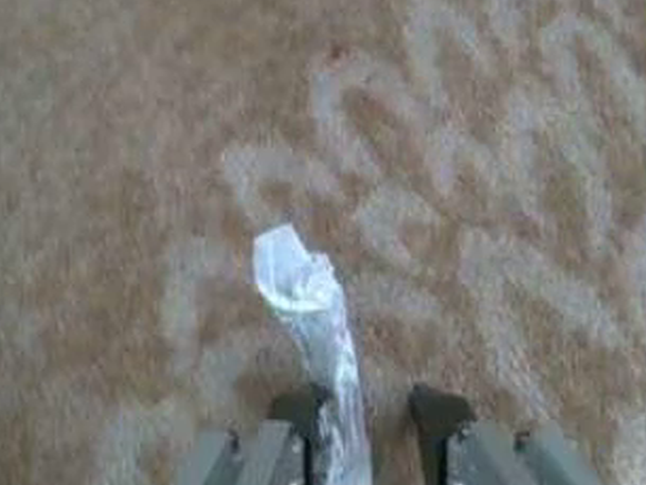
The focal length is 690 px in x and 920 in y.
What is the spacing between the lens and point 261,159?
0.253m

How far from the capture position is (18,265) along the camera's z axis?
0.797ft

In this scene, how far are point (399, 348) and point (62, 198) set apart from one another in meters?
0.130

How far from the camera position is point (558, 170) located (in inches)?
9.50

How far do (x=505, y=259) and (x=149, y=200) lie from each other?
126mm

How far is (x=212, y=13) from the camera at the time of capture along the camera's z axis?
0.928ft

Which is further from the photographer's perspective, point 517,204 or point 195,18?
point 195,18

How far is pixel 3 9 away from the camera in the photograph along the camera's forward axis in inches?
11.54

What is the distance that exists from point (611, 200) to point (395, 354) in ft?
0.285

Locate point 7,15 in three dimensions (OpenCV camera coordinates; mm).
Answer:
(-135, -73, 291)

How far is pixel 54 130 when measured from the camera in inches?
10.45

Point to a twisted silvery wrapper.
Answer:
(308,312)

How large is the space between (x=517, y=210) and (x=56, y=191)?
16.7 centimetres

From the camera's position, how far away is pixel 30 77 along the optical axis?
10.90 inches

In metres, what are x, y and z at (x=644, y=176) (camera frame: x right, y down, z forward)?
(0.113, -0.017, 0.238)

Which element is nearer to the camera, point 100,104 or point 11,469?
point 11,469

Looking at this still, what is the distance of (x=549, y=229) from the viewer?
0.233m
